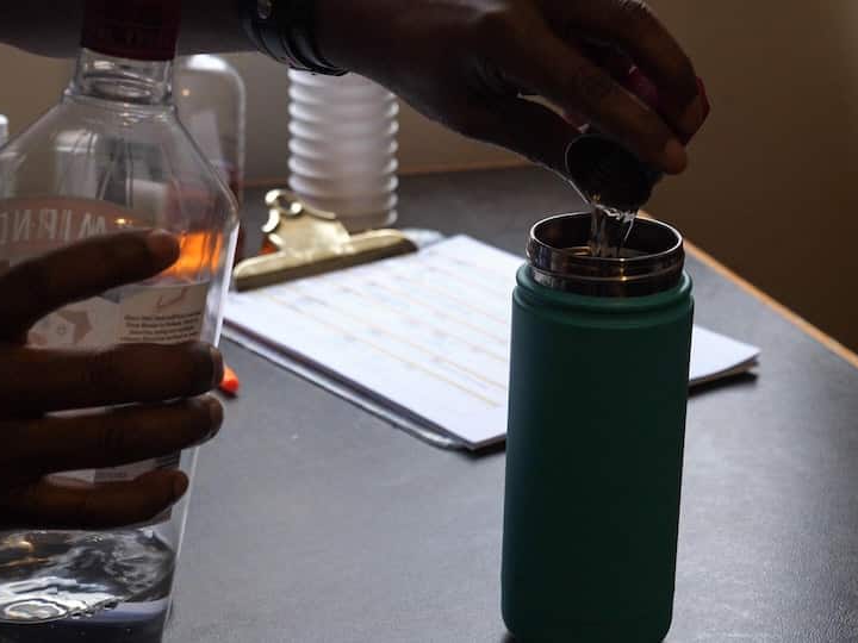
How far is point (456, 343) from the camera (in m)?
1.40
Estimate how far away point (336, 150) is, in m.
1.65
